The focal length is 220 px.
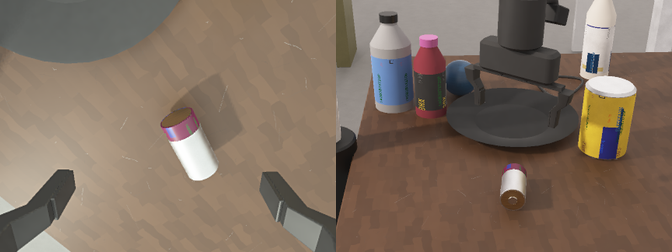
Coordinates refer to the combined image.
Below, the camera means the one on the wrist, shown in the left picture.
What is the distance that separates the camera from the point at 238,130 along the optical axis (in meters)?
0.227

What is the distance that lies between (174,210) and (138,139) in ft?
0.328

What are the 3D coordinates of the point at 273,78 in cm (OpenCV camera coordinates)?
(9.8, -4.5, 20.2)

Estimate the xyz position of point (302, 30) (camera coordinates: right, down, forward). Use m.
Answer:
(0.116, -0.083, 0.182)

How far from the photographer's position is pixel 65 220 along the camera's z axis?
28.6 centimetres

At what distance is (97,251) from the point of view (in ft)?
1.013

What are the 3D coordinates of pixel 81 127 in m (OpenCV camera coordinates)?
(-0.088, 0.000, 0.230)

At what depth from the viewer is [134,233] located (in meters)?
0.293

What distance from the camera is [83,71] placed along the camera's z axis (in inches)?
8.00

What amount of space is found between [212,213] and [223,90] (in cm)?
15.0

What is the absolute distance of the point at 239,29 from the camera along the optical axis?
18.3 centimetres

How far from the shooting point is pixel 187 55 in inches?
7.66

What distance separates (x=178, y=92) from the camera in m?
0.210

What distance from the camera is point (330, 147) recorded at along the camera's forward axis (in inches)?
9.18
